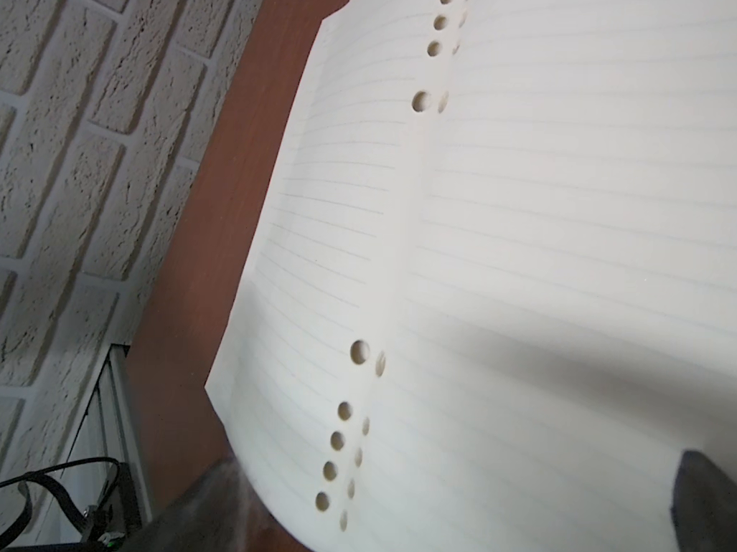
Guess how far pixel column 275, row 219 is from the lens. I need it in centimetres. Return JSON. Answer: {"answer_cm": 28.5}
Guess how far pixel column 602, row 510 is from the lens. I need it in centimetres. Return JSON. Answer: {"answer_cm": 10.2}
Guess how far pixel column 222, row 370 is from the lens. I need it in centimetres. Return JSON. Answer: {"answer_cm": 29.8}
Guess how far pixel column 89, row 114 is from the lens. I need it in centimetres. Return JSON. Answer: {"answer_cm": 55.2}
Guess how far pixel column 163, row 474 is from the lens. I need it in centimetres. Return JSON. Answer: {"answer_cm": 36.0}
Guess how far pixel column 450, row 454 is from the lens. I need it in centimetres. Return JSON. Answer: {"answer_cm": 13.8}
